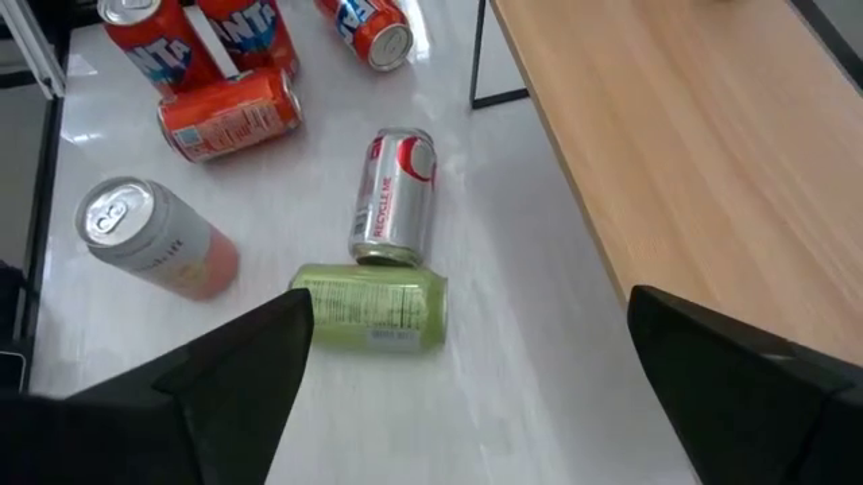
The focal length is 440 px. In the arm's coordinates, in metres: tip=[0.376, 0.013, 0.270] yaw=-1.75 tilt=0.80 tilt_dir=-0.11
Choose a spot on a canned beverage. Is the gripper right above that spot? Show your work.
Canned beverage: at (144, 233)
Going straight down, the gripper lands at: (466, 406)
Gap right in the picture ≈ -0.212 m
Gap up in the picture ≈ 0.099 m
Picture right, in the arm's axes = (cos(yaw), sin(yaw)) = (cos(-1.75), sin(-1.75)) = (-0.178, -0.984)
Picture up, in the arm's axes = (-sin(yaw), cos(yaw)) = (0.984, -0.178)
Move = gap right × picture right + gap up × picture up = -0.212 × (-0.178, -0.984) + 0.099 × (0.984, -0.178) = (0.135, 0.191) m
Goal = tip + move = (0.376, 0.013) + (0.135, 0.191) = (0.511, 0.204) m
Distance to move = √(0.135² + 0.191²) = 0.234 m
Lined up (within 0.02 m)? 0.234 ≥ 0.02, so no
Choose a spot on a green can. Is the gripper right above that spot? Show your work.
Green can: at (379, 303)
Going straight down, the gripper lands at: (466, 406)
Gap right in the picture ≈ -0.062 m
Gap up in the picture ≈ 0.066 m
Picture right, in the arm's axes = (cos(yaw), sin(yaw)) = (cos(-1.75), sin(-1.75)) = (-0.178, -0.984)
Picture up, in the arm's axes = (-sin(yaw), cos(yaw)) = (0.984, -0.178)
Move = gap right × picture right + gap up × picture up = -0.062 × (-0.178, -0.984) + 0.066 × (0.984, -0.178) = (0.076, 0.049) m
Goal = tip + move = (0.376, 0.013) + (0.076, 0.049) = (0.452, 0.062) m
Distance to move = √(0.076² + 0.049²) = 0.090 m
Lined up (within 0.02 m)? 0.090 ≥ 0.02, so no
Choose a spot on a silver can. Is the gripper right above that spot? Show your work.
Silver can: at (397, 183)
Going straight down, the gripper lands at: (466, 406)
Gap right in the picture ≈ -0.051 m
Gap up in the picture ≈ 0.166 m
Picture right, in the arm's axes = (cos(yaw), sin(yaw)) = (cos(-1.75), sin(-1.75)) = (-0.178, -0.984)
Picture up, in the arm's axes = (-sin(yaw), cos(yaw)) = (0.984, -0.178)
Move = gap right × picture right + gap up × picture up = -0.051 × (-0.178, -0.984) + 0.166 × (0.984, -0.178) = (0.172, 0.021) m
Goal = tip + move = (0.376, 0.013) + (0.172, 0.021) = (0.548, 0.034) m
Distance to move = √(0.172² + 0.021²) = 0.173 m
Lined up (within 0.02 m)? 0.173 ≥ 0.02, so no
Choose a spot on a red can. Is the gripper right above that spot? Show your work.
Red can: at (220, 119)
Going straight down, the gripper lands at: (466, 406)
Gap right in the picture ≈ -0.216 m
Gap up in the picture ≈ 0.241 m
Picture right, in the arm's axes = (cos(yaw), sin(yaw)) = (cos(-1.75), sin(-1.75)) = (-0.178, -0.984)
Picture up, in the arm's axes = (-sin(yaw), cos(yaw)) = (0.984, -0.178)
Move = gap right × picture right + gap up × picture up = -0.216 × (-0.178, -0.984) + 0.241 × (0.984, -0.178) = (0.276, 0.170) m
Goal = tip + move = (0.376, 0.013) + (0.276, 0.170) = (0.652, 0.183) m
Distance to move = √(0.276² + 0.170²) = 0.324 m
Lined up (within 0.02 m)? 0.324 ≥ 0.02, so no
